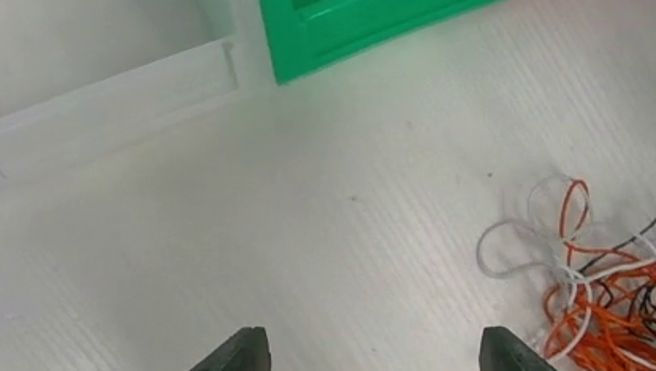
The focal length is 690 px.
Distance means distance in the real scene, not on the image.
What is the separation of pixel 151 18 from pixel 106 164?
64 millimetres

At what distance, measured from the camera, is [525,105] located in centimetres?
33.4

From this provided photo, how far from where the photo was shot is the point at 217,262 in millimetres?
299

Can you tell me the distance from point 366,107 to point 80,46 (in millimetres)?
123

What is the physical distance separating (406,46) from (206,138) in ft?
0.334

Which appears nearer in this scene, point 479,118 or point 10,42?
point 10,42

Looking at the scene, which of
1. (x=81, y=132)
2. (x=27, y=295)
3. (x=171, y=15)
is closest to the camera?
(x=81, y=132)

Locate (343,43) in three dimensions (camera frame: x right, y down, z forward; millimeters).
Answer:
(7, -57, 286)

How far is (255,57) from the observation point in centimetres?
27.1

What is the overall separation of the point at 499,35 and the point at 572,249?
0.111m

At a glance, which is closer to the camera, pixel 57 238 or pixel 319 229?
pixel 57 238

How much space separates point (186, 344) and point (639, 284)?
0.724 feet

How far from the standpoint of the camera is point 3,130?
9.68 inches

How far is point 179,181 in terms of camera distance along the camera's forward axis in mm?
299

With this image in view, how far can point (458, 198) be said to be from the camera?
32.3 cm

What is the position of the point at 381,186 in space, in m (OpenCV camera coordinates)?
(0.025, 0.001, 0.316)

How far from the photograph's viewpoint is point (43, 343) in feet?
0.925

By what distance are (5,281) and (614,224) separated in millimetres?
281

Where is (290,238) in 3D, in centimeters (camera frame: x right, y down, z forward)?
(-1.6, 2.4, 30.6)

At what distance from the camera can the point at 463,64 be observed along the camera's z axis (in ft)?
1.082

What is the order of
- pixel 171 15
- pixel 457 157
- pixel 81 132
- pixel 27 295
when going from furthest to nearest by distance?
pixel 457 157
pixel 171 15
pixel 27 295
pixel 81 132

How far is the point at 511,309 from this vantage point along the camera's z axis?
0.323 meters

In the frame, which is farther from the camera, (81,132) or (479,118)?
(479,118)
